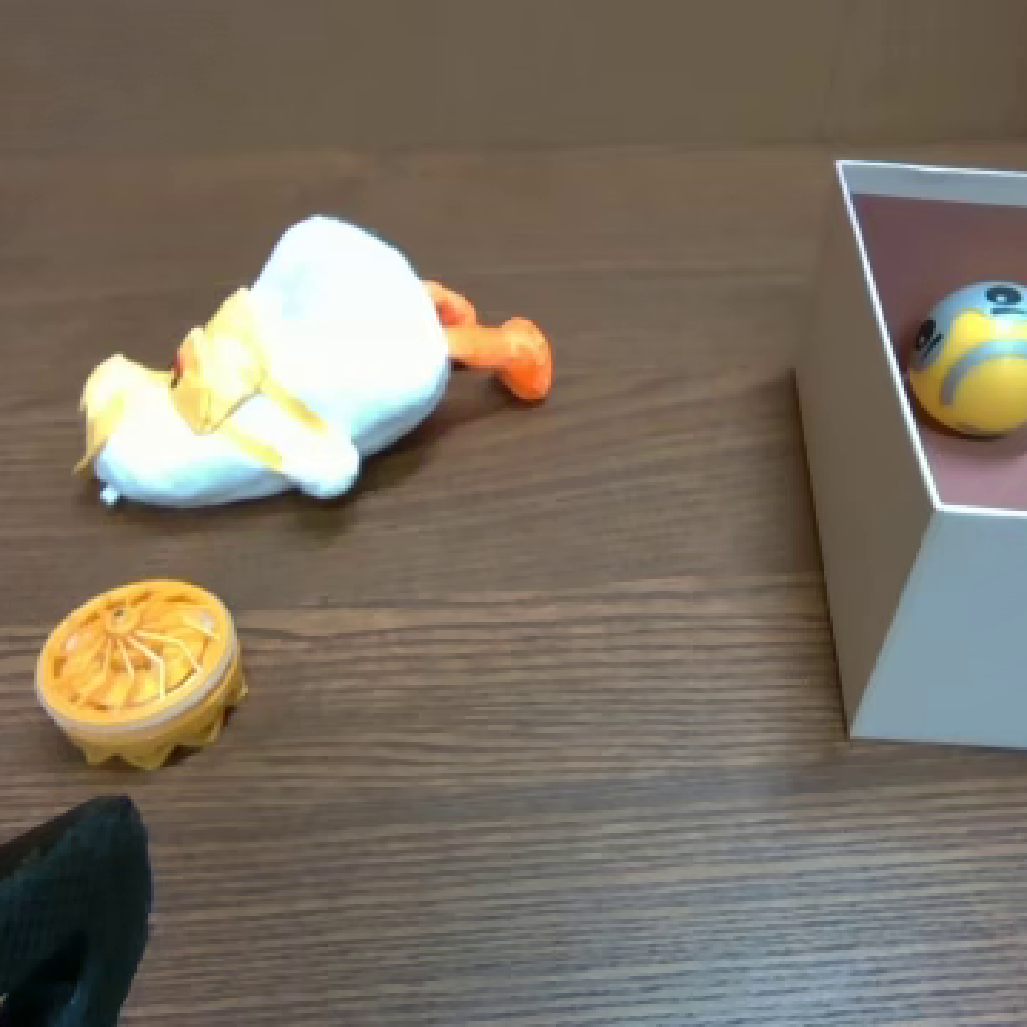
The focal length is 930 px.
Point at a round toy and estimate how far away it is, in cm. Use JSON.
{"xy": [991, 343], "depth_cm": 33.4}
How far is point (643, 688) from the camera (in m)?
0.279
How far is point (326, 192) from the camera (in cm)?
51.7
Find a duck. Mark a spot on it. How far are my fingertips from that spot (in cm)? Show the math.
Where the fingertips would meet: at (597, 845), depth ~ 9.5 cm
Duck: at (300, 383), depth ~ 30.2 cm
Forward = object depth - fingertip depth = 30.2 - 9.5 = 20.7 cm
Right of the fingertips ~ -9.9 cm
Down from the fingertips ~ -7.7 cm
Distance = sqrt(forward**2 + right**2 + down**2) = sqrt(20.7**2 + (-9.9)**2 + (-7.7)**2) = 24.2 cm
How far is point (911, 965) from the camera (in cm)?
22.2
